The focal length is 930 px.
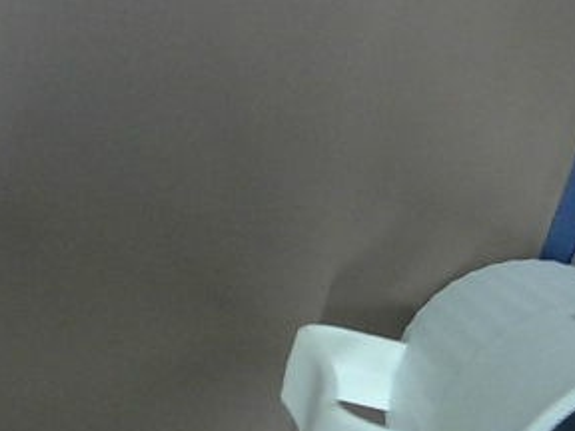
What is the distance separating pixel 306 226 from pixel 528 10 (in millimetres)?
78

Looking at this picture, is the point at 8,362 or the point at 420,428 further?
the point at 8,362

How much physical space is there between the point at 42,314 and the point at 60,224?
23 millimetres

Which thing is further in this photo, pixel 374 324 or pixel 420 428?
pixel 374 324

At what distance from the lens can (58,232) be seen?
23.2 cm

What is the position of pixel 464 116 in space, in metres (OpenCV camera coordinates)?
(0.045, -0.025, 0.235)

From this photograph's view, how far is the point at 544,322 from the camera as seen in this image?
182 millimetres

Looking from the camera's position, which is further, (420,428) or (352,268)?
(352,268)

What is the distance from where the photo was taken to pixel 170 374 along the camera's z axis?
239mm

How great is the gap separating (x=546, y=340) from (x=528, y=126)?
3.16 inches

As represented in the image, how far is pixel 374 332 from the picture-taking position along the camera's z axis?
243mm

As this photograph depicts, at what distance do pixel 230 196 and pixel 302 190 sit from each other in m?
0.018

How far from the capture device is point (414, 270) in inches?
9.46

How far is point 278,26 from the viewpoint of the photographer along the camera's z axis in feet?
0.750

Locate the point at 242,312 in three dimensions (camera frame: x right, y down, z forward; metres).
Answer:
(-0.011, 0.025, 0.238)

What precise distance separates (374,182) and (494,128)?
3.4 centimetres

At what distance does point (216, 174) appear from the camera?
0.233m

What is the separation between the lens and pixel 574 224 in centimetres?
24.2

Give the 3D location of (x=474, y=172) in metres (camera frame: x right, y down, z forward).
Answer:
(0.048, -0.011, 0.238)

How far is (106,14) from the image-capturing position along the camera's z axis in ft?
0.739
